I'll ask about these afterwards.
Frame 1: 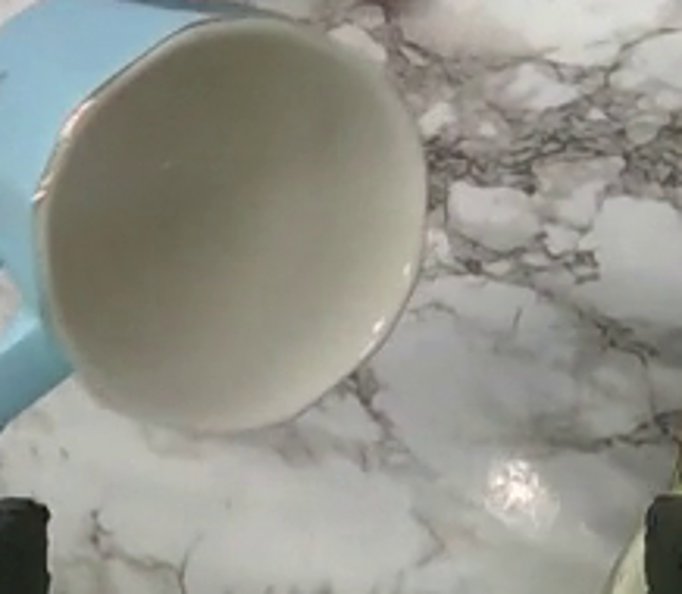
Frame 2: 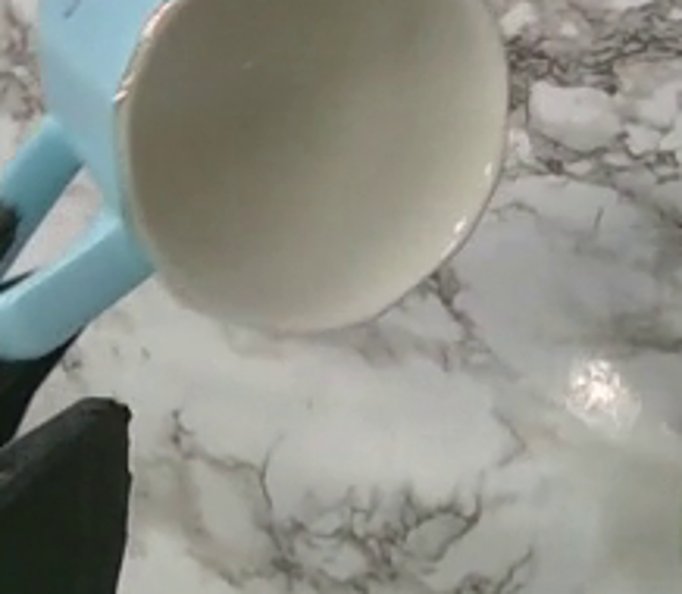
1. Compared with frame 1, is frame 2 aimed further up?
No
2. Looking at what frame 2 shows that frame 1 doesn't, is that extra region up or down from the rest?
Down
